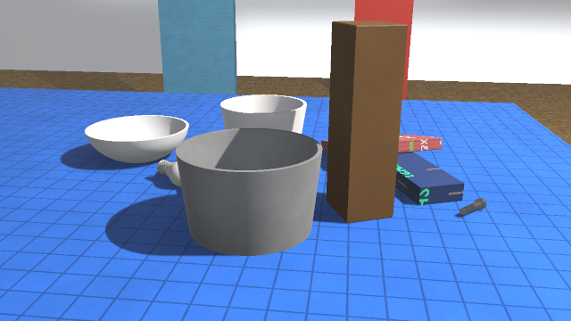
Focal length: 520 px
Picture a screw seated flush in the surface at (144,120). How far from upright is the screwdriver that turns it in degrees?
67
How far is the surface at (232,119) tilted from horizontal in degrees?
81
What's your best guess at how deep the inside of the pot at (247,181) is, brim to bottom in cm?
6
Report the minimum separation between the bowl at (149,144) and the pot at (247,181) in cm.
11
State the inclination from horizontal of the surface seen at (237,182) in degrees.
85
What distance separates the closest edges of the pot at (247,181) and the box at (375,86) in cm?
2
